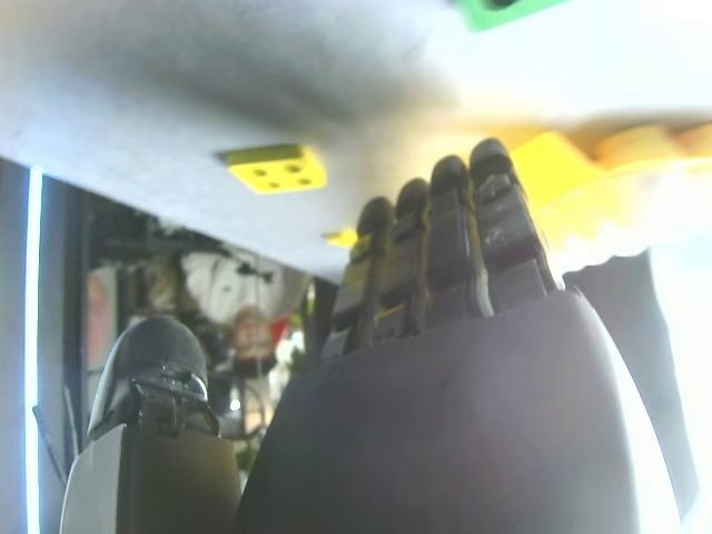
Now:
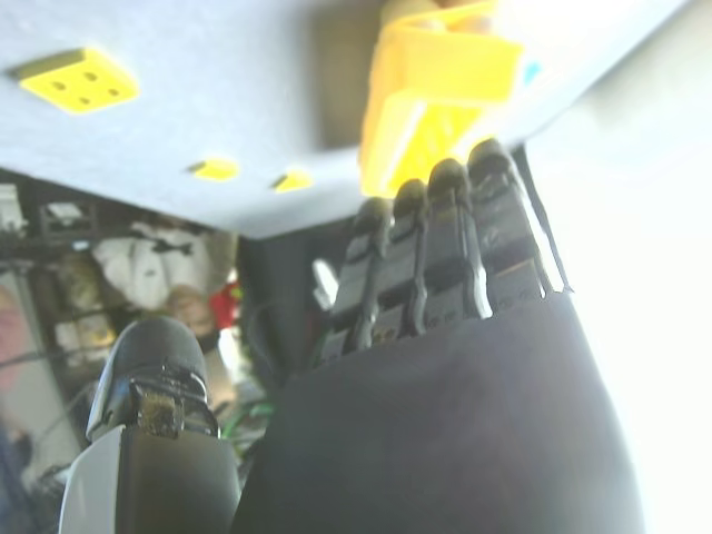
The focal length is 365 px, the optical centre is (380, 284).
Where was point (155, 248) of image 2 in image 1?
[238, 270]
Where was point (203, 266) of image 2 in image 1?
[276, 294]
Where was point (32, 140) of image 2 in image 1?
[203, 203]
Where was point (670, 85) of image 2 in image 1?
out of view
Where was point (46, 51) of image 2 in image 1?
[262, 143]
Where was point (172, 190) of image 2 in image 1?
[296, 247]
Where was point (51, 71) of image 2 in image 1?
[262, 162]
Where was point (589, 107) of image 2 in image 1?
out of view
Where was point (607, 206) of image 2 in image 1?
out of view
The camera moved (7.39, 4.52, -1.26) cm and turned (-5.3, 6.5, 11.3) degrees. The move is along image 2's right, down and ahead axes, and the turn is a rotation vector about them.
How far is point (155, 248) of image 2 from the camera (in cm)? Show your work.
Match in image 1: (238, 270)
Lens distortion: small
With the camera's turn undone = (238, 270) rotated by (5.3, -6.5, -11.3) degrees = (184, 269)
Disparity in x = 184 - 155 = 29 px
Pixels from centre = 184 - 380 = -196 px
Depth = (focal length * move right - pixels from centre * move ahead) / disparity = (365 * 7.39 - (-196) * (-1.26)) / 29 = (2697.35 - 246.96) / 29 = 2450.39 / 29 = 84.5 cm
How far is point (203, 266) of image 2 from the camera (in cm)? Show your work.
Match in image 1: (276, 294)
Lens distortion: small
With the camera's turn undone = (276, 294) rotated by (5.3, -6.5, -11.3) degrees = (231, 285)
Disparity in x = 231 - 203 = 28 px
Pixels from centre = 231 - 380 = -149 px
Depth = (focal length * move right - pixels from centre * move ahead) / disparity = (365 * 7.39 - (-149) * (-1.26)) / 28 = (2697.35 - 187.74) / 28 = 2509.61 / 28 = 89.6 cm
